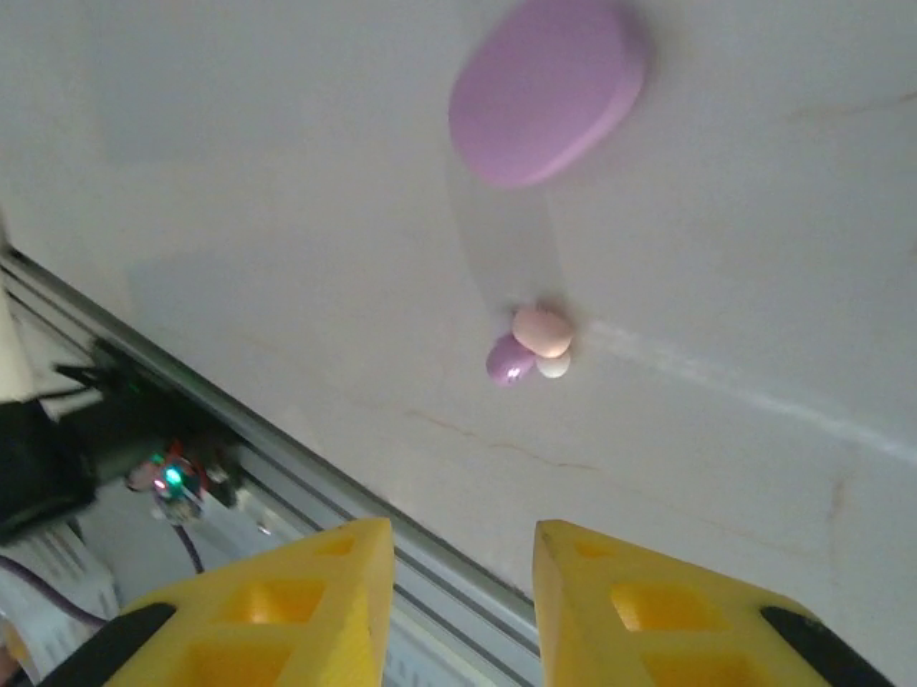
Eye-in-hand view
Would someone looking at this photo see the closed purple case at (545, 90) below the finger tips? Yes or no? No
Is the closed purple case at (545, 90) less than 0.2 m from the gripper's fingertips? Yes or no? Yes
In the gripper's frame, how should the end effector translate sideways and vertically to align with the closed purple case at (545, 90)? Right 0.022 m / up 0.065 m
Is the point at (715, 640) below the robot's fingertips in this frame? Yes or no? Yes
